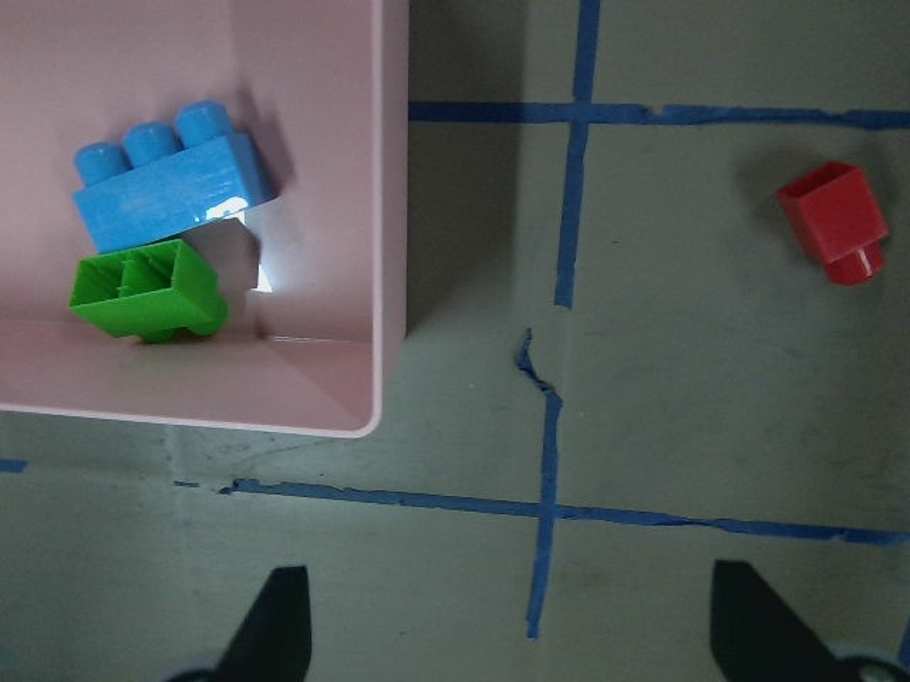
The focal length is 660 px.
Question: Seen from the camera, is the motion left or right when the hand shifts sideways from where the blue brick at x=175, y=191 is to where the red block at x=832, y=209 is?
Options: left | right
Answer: right

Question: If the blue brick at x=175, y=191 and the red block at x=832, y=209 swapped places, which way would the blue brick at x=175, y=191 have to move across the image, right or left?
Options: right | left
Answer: right

